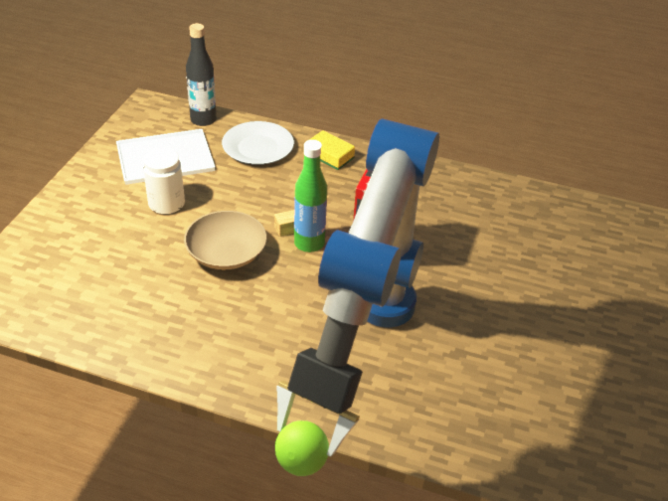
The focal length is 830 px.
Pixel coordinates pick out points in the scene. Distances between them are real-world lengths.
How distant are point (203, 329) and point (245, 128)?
23.08 inches

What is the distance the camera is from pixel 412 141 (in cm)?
120.4

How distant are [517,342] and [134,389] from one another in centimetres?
65.5

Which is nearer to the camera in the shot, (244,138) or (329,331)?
(329,331)

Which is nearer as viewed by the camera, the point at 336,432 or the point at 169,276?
the point at 336,432

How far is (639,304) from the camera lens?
153.0cm

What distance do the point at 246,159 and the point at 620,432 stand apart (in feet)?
3.023

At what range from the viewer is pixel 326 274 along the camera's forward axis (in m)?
1.089

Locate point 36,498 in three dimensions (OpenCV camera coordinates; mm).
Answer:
(-799, 666, 2208)

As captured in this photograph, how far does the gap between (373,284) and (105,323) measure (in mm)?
584

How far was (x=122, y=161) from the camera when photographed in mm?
1764

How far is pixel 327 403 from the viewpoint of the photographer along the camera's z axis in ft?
3.693

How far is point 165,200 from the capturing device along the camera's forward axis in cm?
162.0

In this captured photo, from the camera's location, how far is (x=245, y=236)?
5.255 ft

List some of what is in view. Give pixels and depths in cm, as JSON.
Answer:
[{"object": "bottle", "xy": [200, 80], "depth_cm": 179.3}, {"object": "jar", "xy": [163, 180], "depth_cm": 158.6}, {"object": "plate", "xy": [257, 142], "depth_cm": 183.3}]

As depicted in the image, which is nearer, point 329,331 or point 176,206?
point 329,331

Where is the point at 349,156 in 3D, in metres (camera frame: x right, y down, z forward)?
(0.033, -0.203, 1.790)

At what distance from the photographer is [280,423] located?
1174mm
